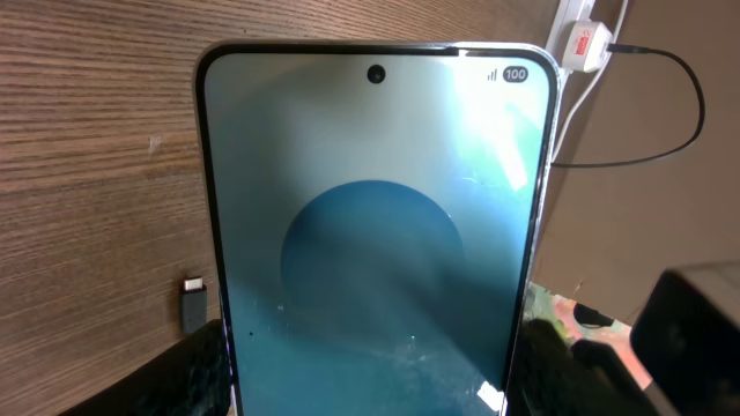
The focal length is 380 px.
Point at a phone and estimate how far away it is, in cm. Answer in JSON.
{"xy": [376, 142], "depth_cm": 7.6}
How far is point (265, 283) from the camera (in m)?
0.083
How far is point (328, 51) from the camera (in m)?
0.072
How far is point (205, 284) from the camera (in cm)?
18.7
